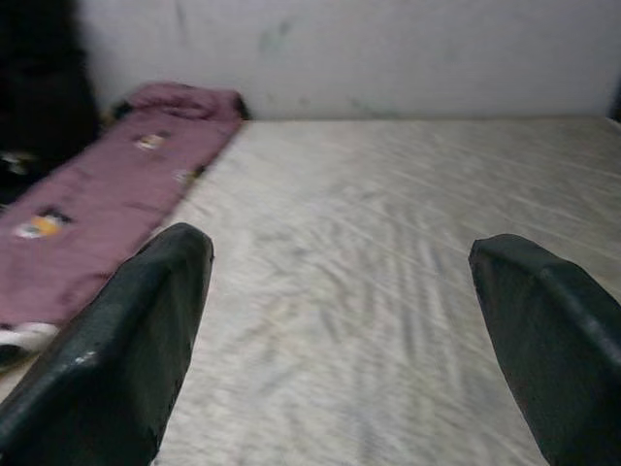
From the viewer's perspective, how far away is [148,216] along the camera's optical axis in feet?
2.962

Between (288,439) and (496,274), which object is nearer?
(496,274)

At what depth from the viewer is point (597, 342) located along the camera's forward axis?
0.061 meters

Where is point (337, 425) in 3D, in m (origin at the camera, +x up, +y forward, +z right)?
(-0.244, 0.497, 0.034)

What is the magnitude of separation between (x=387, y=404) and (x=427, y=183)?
0.626 m

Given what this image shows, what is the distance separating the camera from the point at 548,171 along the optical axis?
1039 millimetres

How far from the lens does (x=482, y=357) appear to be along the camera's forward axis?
1.872 feet

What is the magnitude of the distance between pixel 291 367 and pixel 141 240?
1.507 ft

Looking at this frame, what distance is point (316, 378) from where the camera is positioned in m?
0.555

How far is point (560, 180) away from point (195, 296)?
112.6 cm

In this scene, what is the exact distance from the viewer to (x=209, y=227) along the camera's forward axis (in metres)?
0.888

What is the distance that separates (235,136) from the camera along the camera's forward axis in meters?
1.343

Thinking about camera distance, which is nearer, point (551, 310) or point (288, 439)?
point (551, 310)

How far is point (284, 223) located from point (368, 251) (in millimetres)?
205

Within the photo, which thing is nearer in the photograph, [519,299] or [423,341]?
[519,299]

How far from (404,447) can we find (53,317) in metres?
0.566

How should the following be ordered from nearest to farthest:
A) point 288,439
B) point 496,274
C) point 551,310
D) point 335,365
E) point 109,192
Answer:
point 551,310 < point 496,274 < point 288,439 < point 335,365 < point 109,192

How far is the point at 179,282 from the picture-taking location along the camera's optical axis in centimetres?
7.9

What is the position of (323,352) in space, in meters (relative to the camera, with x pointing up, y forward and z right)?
(-0.182, 0.591, 0.020)

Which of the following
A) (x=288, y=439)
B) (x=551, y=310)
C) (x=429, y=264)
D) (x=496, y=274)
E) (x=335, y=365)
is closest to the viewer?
(x=551, y=310)

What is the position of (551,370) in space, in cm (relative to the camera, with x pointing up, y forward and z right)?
(-2.5, 7.2, 4.4)

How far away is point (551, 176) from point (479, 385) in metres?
0.713

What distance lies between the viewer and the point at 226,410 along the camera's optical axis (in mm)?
522
